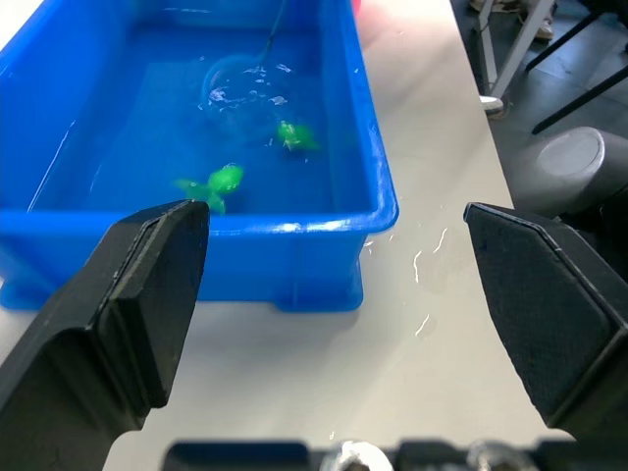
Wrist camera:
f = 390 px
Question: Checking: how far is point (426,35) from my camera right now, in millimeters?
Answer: 411 mm.

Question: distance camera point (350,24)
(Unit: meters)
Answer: 0.236 m.

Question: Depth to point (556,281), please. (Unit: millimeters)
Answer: 66 mm.

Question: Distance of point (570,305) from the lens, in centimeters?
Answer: 6.2 cm.

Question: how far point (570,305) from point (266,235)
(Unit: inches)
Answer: 4.1 in.

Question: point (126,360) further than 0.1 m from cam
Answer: No.

